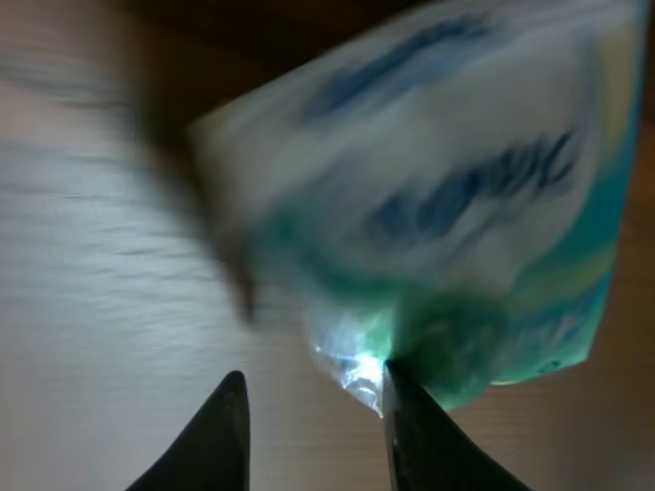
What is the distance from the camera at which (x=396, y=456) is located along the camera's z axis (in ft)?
0.281

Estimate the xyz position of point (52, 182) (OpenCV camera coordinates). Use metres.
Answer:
(-0.052, -0.012, 0.080)

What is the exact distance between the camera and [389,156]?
0.269 ft

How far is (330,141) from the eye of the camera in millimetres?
80

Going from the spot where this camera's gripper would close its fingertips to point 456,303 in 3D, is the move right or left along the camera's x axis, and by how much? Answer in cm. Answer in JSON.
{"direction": "right", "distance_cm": 3.3}

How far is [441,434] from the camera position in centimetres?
6.6

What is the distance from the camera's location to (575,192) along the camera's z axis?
0.095m

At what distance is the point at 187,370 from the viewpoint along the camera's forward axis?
0.369 ft

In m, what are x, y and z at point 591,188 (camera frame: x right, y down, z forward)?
(0.056, -0.012, 0.096)

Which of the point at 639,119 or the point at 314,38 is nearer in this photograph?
the point at 314,38

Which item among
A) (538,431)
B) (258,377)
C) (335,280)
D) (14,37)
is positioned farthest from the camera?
(538,431)

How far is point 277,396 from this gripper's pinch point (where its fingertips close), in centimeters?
3.2

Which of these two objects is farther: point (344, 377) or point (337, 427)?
point (337, 427)

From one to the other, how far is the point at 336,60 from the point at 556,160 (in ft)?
0.158

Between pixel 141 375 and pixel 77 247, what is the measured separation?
0.131ft

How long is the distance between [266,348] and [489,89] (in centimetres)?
7.8

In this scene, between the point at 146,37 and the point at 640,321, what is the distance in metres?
0.152

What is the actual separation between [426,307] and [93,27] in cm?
8.1

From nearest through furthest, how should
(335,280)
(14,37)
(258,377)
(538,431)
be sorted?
(14,37), (335,280), (258,377), (538,431)

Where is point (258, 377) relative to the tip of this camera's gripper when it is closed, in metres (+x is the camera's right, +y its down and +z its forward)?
(-0.013, 0.001, 0.024)

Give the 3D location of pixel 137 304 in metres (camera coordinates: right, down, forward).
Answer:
(-0.043, 0.014, 0.099)

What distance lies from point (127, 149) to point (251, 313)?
4.7 cm

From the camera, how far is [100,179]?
8.2cm

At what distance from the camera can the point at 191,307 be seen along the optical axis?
0.102m

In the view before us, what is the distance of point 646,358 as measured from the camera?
14.9cm

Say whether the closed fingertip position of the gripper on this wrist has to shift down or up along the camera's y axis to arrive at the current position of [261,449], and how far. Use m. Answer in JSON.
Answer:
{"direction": "down", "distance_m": 0.029}

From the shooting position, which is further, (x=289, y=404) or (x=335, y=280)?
(x=289, y=404)
